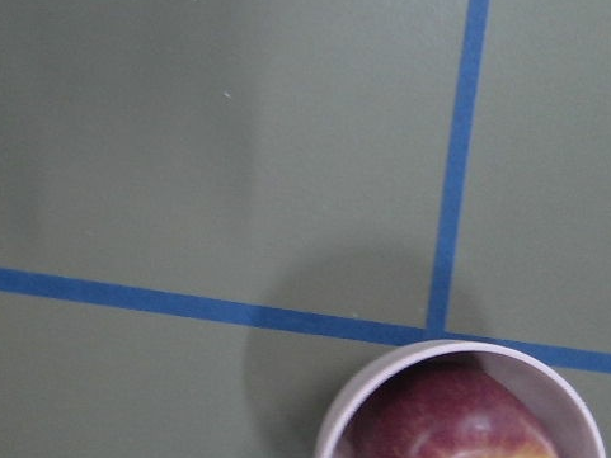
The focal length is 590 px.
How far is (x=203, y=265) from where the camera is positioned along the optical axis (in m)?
0.26

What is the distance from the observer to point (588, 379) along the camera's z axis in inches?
11.91

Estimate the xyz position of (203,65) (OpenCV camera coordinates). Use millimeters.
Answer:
(-45, -72, 257)

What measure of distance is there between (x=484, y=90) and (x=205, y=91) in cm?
13.1

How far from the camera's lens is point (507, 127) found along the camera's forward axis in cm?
28.5

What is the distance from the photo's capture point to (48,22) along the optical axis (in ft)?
0.80

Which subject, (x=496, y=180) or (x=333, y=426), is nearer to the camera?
(x=333, y=426)

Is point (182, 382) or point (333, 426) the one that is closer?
point (333, 426)

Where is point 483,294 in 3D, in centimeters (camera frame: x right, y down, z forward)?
(8.5, 3.2, 28.9)

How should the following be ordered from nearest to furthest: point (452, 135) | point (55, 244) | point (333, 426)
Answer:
1. point (333, 426)
2. point (55, 244)
3. point (452, 135)

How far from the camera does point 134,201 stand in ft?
0.84

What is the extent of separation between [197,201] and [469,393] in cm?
14.0

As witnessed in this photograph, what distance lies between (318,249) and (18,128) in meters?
0.14

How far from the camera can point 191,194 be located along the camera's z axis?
10.23 inches

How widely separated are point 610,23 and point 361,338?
0.19 meters

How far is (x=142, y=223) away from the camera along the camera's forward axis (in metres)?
0.26

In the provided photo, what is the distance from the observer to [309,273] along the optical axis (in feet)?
0.89

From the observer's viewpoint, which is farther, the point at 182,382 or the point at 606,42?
the point at 606,42

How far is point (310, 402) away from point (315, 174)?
4.16 inches

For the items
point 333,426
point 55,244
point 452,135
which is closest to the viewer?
point 333,426

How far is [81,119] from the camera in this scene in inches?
9.81

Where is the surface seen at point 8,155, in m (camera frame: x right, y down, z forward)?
(-0.127, -0.032, 0.245)

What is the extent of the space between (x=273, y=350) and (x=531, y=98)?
0.17 metres
